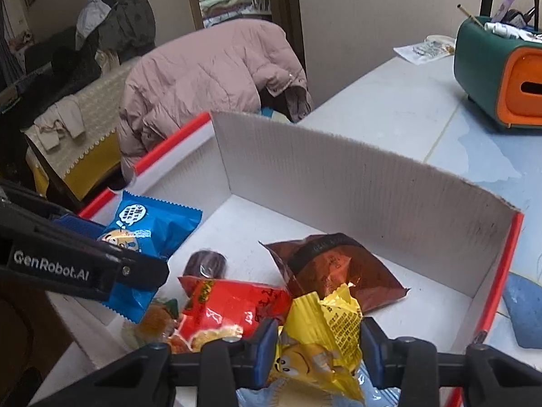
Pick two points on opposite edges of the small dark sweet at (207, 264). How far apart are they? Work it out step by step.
Real size ≈ 3.5 cm
Opposite edges: (187, 262), (227, 266)
Apparent size = √((227 - 187)² + (266 - 262)²) = 40 px
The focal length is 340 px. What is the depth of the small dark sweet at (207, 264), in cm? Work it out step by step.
Depth = focal length × real size / apparent size = 340 × 3.5 / 40 = 29.8 cm
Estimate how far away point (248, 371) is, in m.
0.093
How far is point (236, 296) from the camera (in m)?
0.211
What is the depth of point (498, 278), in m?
0.158
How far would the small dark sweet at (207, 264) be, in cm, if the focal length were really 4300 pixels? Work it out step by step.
Depth = focal length × real size / apparent size = 4300 × 3.5 / 40 = 376.2 cm
